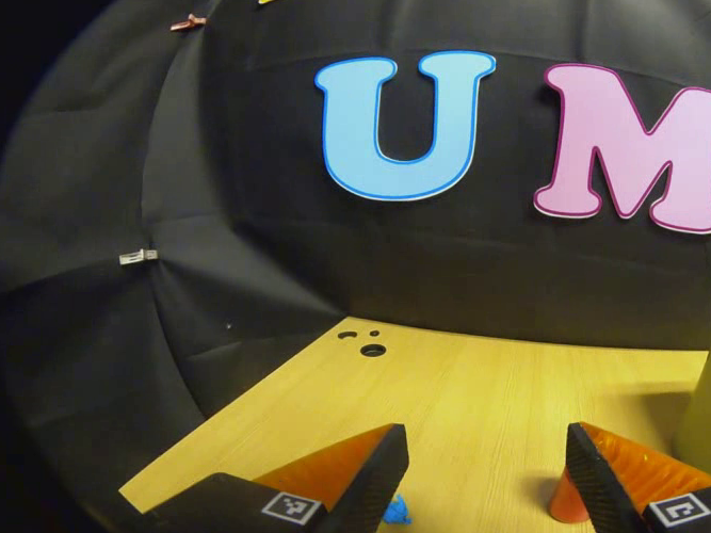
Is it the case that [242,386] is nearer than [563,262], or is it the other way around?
[563,262]

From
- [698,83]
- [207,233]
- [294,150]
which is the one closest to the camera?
[698,83]

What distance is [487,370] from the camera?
557 millimetres

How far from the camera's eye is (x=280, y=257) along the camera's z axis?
0.78 metres

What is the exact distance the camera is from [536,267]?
1.776 feet

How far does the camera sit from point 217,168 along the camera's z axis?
0.76m

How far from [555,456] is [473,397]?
7.13 inches

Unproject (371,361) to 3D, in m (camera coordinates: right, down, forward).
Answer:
(0.022, 0.203, 0.628)

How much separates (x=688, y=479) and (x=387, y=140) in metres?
0.63

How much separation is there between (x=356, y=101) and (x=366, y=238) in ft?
0.99

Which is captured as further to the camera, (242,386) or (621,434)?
(242,386)

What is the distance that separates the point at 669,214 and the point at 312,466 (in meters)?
0.63

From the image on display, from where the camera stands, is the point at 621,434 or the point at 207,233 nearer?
the point at 621,434

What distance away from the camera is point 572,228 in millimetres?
486

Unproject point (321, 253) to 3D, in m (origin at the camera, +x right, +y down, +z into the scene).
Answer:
(-0.075, -0.032, 0.735)

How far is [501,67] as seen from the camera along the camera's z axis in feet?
1.50

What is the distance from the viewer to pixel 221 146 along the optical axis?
747 mm

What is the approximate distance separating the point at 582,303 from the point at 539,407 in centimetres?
24.7

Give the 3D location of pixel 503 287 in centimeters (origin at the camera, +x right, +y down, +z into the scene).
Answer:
(27.2, 4.4, 58.7)

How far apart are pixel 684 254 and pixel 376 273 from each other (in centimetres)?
60.6

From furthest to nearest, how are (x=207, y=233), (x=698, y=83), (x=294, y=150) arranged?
1. (x=207, y=233)
2. (x=294, y=150)
3. (x=698, y=83)

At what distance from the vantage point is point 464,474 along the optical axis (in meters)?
0.33

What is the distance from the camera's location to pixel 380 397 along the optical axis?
0.52 m
